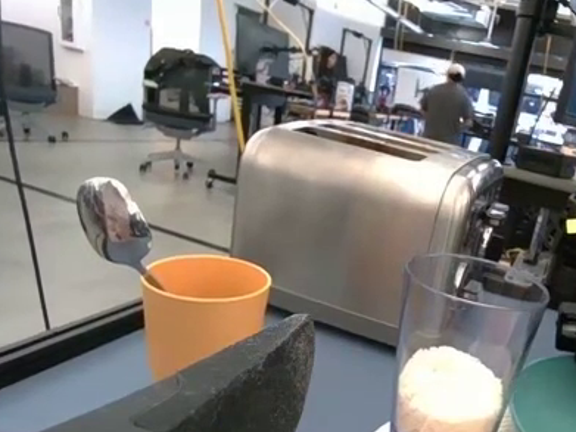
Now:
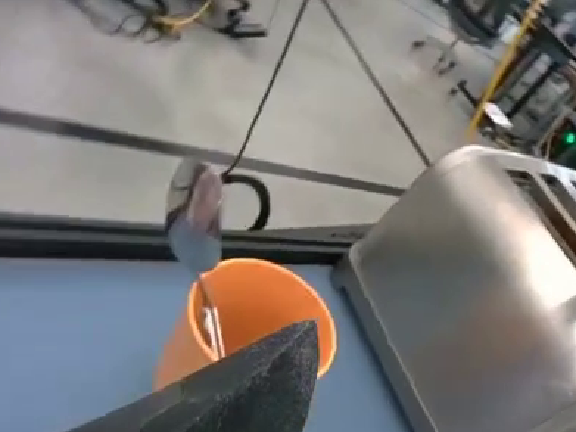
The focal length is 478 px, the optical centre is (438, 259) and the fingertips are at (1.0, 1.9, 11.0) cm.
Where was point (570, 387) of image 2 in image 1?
[427, 213]
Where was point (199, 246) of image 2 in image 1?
[130, 249]
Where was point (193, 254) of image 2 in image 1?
[128, 255]
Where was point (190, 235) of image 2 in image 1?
[120, 243]
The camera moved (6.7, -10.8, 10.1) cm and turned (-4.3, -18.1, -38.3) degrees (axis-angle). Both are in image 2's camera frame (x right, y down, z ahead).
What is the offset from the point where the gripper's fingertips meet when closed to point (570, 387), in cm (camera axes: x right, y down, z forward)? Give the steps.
Same point in image 1: (427, 213)
Lens distortion: small
With the camera's turn undone = (427, 213) rotated by (4.3, 18.1, 38.3) degrees = (617, 230)
Shift in y = 230 − 387 = -157 px
Pixels from centre = 230 − 259 = -29 px
Depth = (focal length × move down − pixels from centre × move ahead) ÷ shift = (478 × (-10.8) − (-29) × 10.1) ÷ (-157) = (-5162.4 − (-292.9)) ÷ (-157) = -4869.5 ÷ (-157) = 31.0 cm
Right of the camera = (x − centre x) × depth ÷ focal length = (570 − 438) × 31.0 ÷ 478 = 8.6 cm
Down from the camera = (y − centre y) × depth ÷ focal length = (387 − 259) × 31.0 ÷ 478 = 8.3 cm
From the fingertips = (right, down, depth) − fingertips = (8.6, 8.3, 31.0) − (1.0, 1.9, 11.0) = (7.6, 6.4, 20.0) cm
Between the fingers? no
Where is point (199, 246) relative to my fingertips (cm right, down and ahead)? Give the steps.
Same point in image 1: (130, 249)
Lens distortion: small
With the camera's turn undone = (130, 249) rotated by (4.3, 18.1, 38.3) degrees = (373, 95)
Shift in x = 373 − 199 = 174 px
Pixels from centre = 373 − 438 = -65 px
Depth = (focal length × move right − pixels from centre × move ahead) ÷ shift = (478 × 6.7 − (-65) × 10.1) ÷ 174 = (3202.6 − (-656.5)) ÷ 174 = 3859.1 ÷ 174 = 22.2 cm
Right of the camera = (x − centre x) × depth ÷ focal length = (199 − 438) × 22.2 ÷ 478 = -11.1 cm
Down from the camera = (y − centre y) × depth ÷ focal length = (246 − 259) × 22.2 ÷ 478 = -0.6 cm
From the fingertips = (right, down, depth) − fingertips = (-11.1, -0.6, 22.2) − (1.0, 1.9, 11.0) = (-12.1, -2.5, 11.2) cm
Between the fingers? no
